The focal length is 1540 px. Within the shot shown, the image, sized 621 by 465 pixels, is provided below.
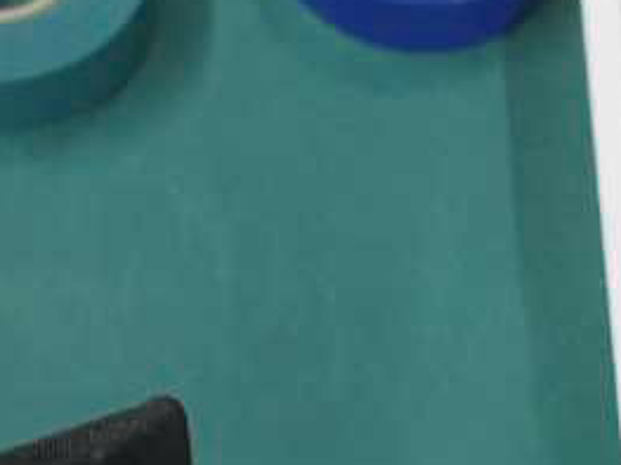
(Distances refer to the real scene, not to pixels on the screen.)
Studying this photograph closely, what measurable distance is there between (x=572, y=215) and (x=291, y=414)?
0.263 ft

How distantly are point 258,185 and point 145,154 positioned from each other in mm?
27

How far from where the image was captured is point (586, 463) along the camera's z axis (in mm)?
319

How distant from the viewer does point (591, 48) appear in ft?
1.060

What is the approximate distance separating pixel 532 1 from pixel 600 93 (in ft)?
0.212

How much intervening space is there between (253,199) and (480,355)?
0.063m

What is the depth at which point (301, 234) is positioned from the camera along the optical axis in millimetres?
347

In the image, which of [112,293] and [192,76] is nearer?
[112,293]

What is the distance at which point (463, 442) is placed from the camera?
32.1 centimetres

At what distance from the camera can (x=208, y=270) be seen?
343 millimetres

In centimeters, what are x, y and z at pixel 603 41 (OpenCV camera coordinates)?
(6.1, -4.0, 32.2)

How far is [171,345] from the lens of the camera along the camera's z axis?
333mm

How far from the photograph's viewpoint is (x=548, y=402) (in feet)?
1.069

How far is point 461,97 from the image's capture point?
1.201 feet

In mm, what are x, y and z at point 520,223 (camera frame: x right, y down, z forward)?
(48, -2, 348)

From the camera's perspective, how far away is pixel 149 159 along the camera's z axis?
0.357 m

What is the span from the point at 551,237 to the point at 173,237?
0.085 meters

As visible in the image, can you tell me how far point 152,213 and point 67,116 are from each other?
31 mm

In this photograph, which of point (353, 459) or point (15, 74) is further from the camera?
point (15, 74)

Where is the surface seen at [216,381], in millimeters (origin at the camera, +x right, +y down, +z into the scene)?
(-20, 32, 329)

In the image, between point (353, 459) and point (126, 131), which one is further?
point (126, 131)
